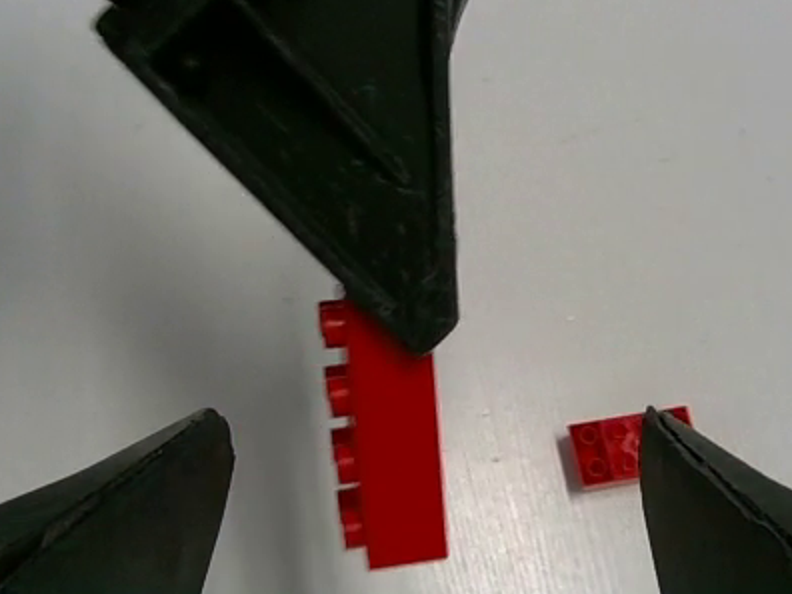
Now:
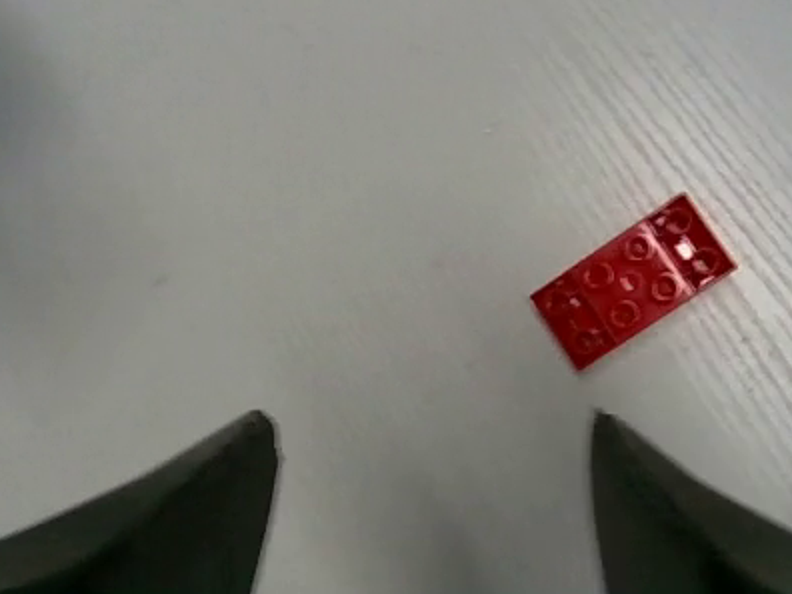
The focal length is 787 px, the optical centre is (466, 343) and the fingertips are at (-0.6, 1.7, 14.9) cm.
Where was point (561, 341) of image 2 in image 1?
[580, 461]
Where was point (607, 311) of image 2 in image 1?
[617, 455]
